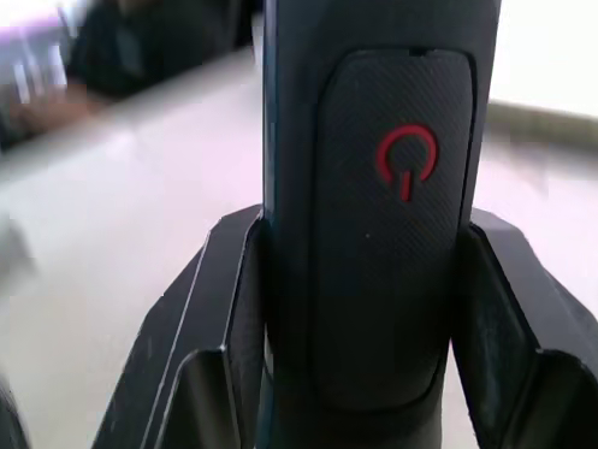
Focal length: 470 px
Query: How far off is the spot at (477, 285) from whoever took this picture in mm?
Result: 72 mm
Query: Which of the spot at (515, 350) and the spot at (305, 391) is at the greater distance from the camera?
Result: the spot at (305, 391)
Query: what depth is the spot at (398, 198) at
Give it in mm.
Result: 68 mm
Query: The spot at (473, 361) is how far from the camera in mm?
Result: 73 mm
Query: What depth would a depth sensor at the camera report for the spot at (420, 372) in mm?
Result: 82 mm
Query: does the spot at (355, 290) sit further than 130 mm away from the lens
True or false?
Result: false
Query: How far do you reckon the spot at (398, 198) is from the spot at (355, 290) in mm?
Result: 16 mm
